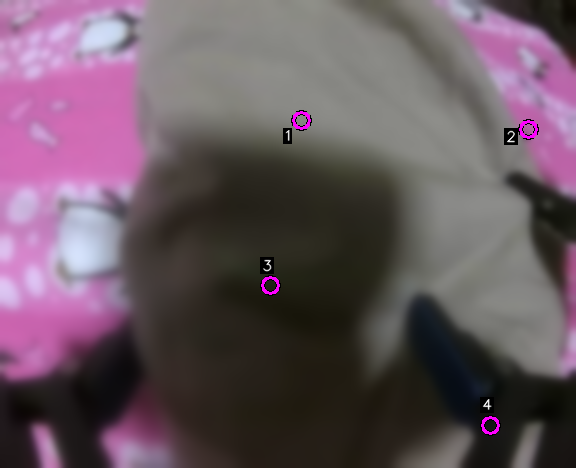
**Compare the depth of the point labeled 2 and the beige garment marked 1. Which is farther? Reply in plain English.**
The more distant is the point labeled 2.

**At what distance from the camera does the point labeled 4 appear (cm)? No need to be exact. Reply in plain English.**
The point labeled 4 sits about 5 centimetres away.

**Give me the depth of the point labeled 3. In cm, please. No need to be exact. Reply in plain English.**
9 centimetres.

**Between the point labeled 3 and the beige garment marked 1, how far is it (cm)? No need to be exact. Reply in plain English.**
Somewhere around 5 centimetres.

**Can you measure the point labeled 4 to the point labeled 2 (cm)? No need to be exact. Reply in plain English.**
26 centimetres or so.

